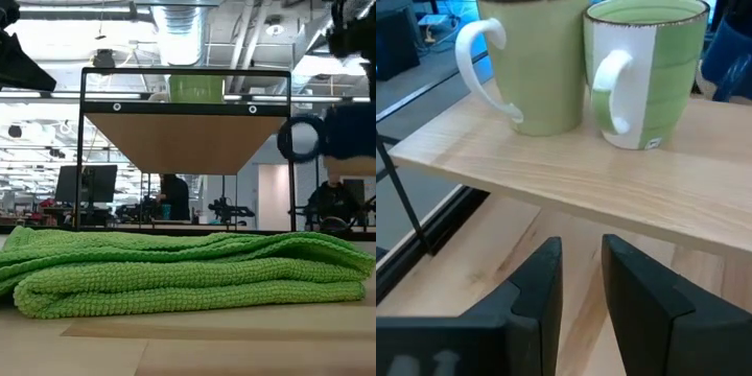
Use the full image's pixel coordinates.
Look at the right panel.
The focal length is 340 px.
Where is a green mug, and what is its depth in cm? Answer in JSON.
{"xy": [650, 68], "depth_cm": 22.7}
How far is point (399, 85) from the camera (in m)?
3.039
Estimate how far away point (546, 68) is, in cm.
26.9
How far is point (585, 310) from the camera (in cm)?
33.0
